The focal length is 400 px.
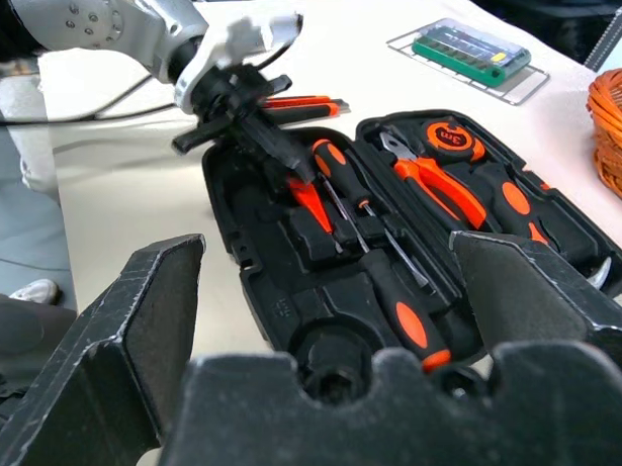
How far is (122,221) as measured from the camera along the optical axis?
0.30 meters

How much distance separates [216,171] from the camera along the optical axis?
13.00 inches

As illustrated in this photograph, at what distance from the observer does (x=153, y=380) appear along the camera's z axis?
63 mm

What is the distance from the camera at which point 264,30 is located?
0.27m

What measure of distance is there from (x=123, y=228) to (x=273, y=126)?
5.47 inches

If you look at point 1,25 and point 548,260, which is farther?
point 1,25

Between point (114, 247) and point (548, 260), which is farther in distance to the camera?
point (114, 247)

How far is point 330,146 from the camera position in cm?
35.8

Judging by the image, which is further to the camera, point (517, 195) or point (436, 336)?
point (517, 195)

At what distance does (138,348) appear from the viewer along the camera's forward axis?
60 millimetres

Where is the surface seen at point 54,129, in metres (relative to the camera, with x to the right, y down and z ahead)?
(-0.245, -0.098, 0.371)

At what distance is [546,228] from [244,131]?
0.26 metres

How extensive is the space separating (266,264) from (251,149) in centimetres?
9.7

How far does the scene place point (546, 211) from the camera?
13.51 inches

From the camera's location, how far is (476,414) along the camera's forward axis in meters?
0.04

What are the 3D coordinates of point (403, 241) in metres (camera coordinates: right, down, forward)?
(0.069, 0.006, 0.304)

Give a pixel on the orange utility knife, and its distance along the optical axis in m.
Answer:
(298, 102), 0.428 m

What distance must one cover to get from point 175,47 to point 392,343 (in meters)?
0.26
